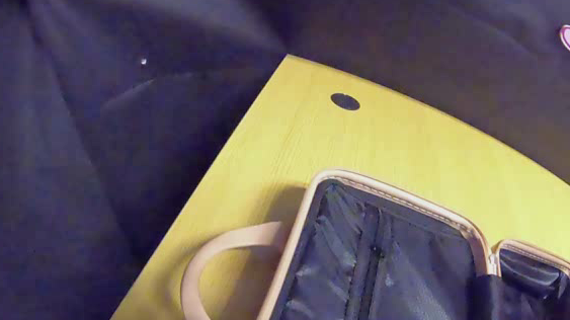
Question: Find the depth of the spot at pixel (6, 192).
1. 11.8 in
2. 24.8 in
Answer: 1

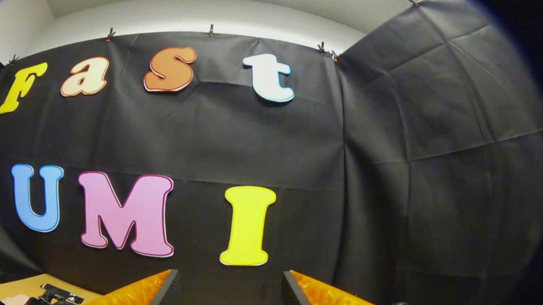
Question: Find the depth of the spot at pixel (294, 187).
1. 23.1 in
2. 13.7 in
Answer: 1

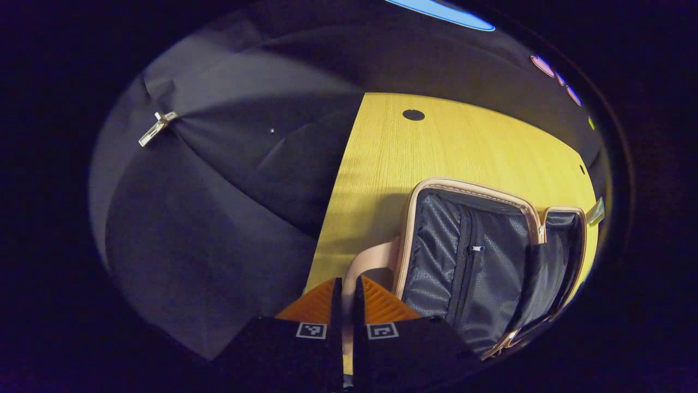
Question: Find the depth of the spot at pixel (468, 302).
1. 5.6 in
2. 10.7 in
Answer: 1

